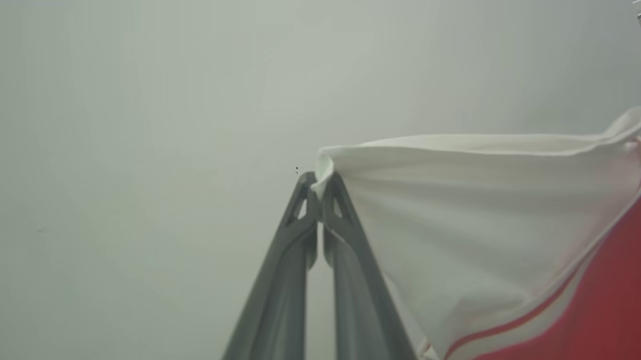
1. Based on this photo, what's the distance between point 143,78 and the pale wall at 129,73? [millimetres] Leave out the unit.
23
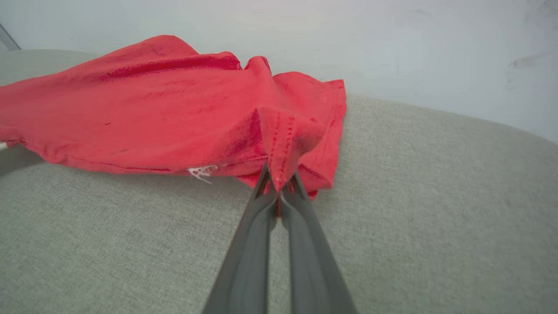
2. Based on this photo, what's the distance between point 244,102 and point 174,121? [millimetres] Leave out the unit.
83
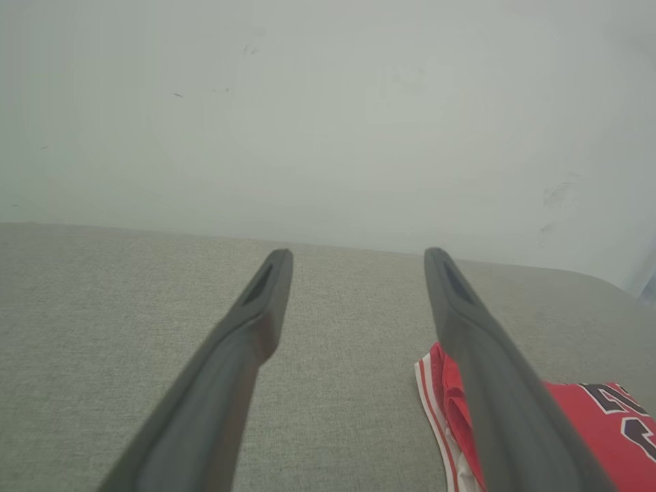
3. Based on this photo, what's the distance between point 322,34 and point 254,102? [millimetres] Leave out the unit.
160
